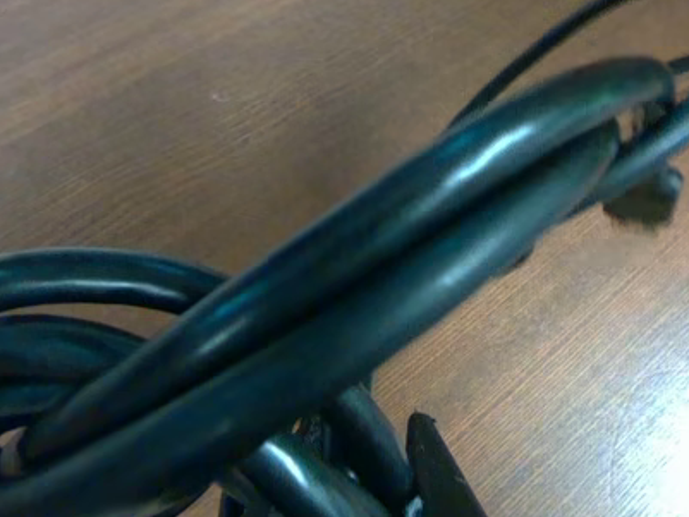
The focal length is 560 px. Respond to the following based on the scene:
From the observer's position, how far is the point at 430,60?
17.71 inches

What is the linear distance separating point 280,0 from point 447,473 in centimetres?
47.4

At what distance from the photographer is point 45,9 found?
453 millimetres

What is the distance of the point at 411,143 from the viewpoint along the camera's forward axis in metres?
0.41

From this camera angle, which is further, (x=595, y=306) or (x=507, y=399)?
(x=595, y=306)

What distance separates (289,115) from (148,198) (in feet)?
0.39

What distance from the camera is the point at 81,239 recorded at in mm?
369

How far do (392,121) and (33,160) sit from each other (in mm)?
254

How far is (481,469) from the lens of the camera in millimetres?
317

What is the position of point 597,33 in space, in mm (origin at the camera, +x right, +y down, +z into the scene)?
(224, -199, 474)

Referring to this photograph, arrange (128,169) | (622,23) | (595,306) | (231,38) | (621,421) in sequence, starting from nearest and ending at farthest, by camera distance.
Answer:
(621,421)
(595,306)
(128,169)
(231,38)
(622,23)

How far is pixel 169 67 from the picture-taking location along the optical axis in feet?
1.42

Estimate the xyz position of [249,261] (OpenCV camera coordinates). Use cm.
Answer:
(-6.1, 0.2, 36.7)

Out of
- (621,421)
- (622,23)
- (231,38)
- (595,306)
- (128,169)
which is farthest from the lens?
(622,23)

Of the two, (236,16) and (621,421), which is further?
(236,16)

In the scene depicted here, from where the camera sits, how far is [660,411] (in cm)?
33.5

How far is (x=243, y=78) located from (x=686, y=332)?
367 mm

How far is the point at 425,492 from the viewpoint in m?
0.07

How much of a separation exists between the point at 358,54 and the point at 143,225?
0.22 metres

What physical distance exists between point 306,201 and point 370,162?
5.7 centimetres

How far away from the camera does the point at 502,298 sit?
1.191 ft

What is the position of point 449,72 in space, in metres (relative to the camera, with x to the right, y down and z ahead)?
(0.085, -0.151, 0.445)
